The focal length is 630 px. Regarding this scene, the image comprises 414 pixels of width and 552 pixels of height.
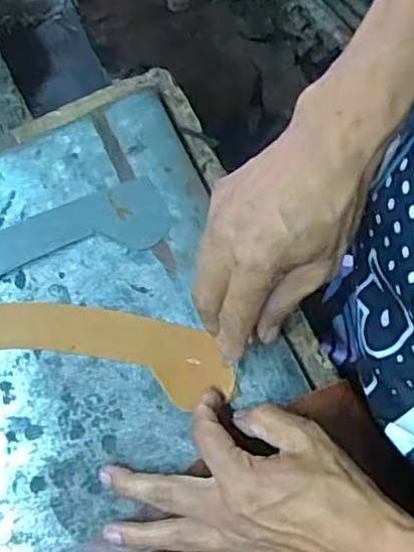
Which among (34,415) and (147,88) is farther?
(147,88)

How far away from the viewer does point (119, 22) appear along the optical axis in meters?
1.606

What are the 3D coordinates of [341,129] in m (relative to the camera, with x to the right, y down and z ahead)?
(0.071, -0.077, 0.340)

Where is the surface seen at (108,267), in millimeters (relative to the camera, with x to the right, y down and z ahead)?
(-70, -6, 445)

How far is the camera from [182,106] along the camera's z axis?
0.487 m

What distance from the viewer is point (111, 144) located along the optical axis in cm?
46.8

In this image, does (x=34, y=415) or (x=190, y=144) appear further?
(x=190, y=144)

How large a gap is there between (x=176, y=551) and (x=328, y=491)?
4.16 inches

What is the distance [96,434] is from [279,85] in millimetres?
1349

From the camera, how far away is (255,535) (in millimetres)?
345

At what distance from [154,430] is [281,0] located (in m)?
1.460

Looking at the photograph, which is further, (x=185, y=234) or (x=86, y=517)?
(x=185, y=234)

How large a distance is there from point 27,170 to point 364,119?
25.0cm

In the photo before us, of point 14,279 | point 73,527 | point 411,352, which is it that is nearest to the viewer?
point 411,352

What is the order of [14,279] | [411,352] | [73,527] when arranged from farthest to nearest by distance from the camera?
[14,279]
[73,527]
[411,352]

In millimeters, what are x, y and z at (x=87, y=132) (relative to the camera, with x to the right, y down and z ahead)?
(-89, -107, 470)

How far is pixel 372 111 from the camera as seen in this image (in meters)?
0.337

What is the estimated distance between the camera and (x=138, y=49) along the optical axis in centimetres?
160.9

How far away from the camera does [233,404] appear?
416mm

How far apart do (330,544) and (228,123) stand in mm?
1367

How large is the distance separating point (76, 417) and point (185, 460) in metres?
0.078

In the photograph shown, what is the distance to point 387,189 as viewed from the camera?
345 millimetres

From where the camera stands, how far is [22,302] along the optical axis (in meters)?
0.437
